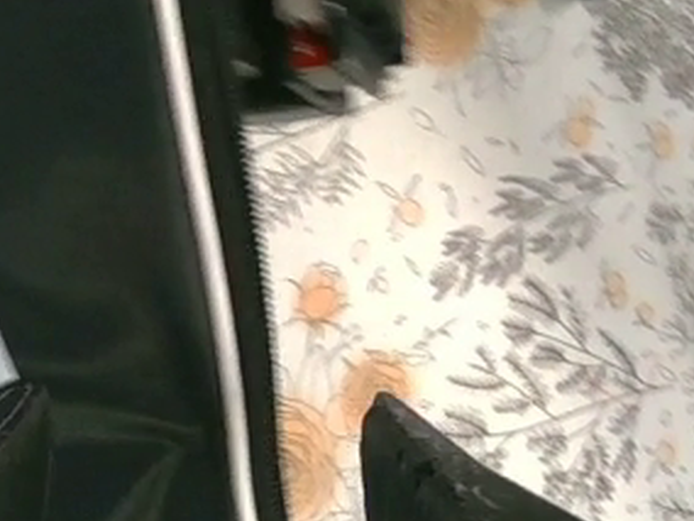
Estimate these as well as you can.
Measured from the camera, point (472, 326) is 340 mm away.
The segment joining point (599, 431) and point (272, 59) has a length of 230 mm.
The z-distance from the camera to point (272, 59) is 194 mm.
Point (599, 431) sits 369 mm from the camera.
